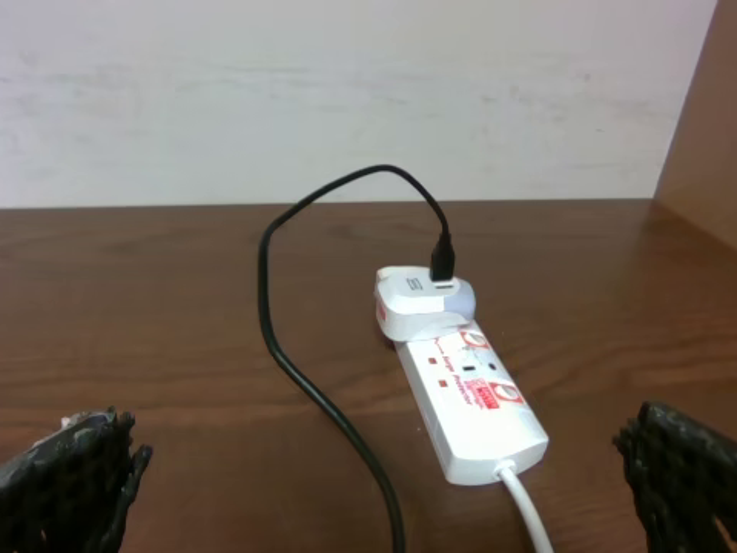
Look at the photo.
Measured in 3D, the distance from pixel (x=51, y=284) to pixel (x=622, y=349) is 48.5 cm.
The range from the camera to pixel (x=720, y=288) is 50.5 cm.
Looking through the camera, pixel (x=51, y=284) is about 42.9 cm away.
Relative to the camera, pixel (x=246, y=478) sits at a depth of 27.7 cm.
